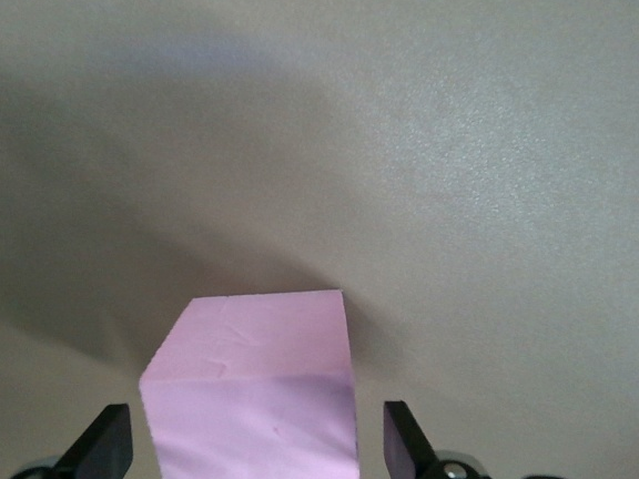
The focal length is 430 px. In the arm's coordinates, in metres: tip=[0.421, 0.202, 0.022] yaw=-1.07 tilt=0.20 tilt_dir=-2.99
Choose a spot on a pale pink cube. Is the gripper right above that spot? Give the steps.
Pale pink cube: pixel (253, 411)
Spot straight below the gripper: (258, 408)
Offset right in the picture ≈ 0.003 m
Offset up in the picture ≈ 0.022 m
Picture right, in the arm's axes = (cos(yaw), sin(yaw)) = (cos(-1.07), sin(-1.07)) = (0.480, -0.877)
Picture up, in the arm's axes = (-sin(yaw), cos(yaw)) = (0.877, 0.480)
Move = offset right × picture right + offset up × picture up = 0.003 × (0.480, -0.877) + 0.022 × (0.877, 0.480) = (0.021, 0.008) m
Target = tip + move = (0.421, 0.202) + (0.021, 0.008) = (0.442, 0.210) m
Length of the move = √(0.021² + 0.008²) = 0.022 m
Lined up (within 0.02 m)? 0.022 ≥ 0.02, so no
